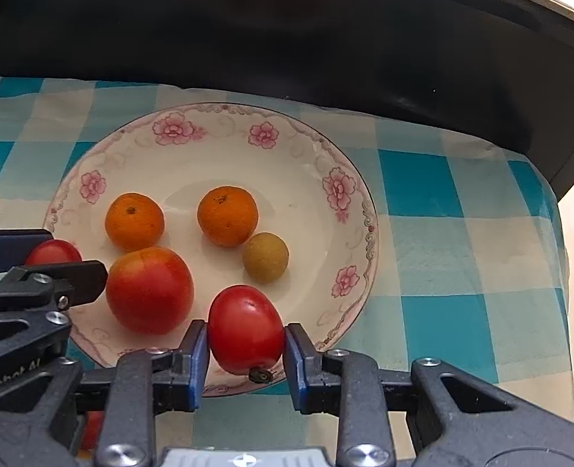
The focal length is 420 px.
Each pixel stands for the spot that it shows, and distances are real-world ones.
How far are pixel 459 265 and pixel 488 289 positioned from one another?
0.081ft

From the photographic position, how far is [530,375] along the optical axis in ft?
0.67

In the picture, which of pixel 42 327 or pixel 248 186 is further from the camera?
pixel 248 186

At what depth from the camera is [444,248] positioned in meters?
0.25

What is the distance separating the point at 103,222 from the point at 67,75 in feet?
0.56

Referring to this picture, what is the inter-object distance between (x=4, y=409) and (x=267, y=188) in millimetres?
206

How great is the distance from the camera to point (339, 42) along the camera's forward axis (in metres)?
0.26

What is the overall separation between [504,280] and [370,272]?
0.11 m

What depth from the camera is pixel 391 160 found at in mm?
289

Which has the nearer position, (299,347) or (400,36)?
(299,347)

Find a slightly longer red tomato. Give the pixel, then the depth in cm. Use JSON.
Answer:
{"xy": [244, 328], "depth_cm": 13.1}

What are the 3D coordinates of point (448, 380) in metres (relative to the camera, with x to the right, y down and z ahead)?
(0.037, 0.032, 0.084)

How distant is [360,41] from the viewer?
0.26 m

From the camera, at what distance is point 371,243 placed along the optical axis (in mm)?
212

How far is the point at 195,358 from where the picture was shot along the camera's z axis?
10.5 cm

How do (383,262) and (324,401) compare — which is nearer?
(324,401)

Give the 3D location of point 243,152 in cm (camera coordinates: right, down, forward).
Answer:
(-2.8, -5.2, 26.5)

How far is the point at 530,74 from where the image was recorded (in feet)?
0.81
